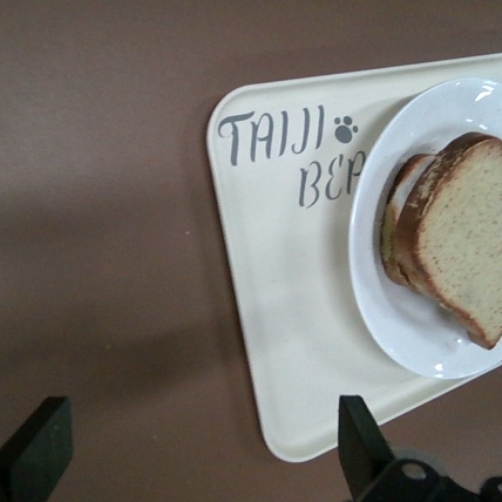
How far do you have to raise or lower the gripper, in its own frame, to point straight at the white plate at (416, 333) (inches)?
down by 1.3
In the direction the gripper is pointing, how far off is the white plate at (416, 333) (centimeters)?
19.2
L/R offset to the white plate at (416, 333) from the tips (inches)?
right by 6.1
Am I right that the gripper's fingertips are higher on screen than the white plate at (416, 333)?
no
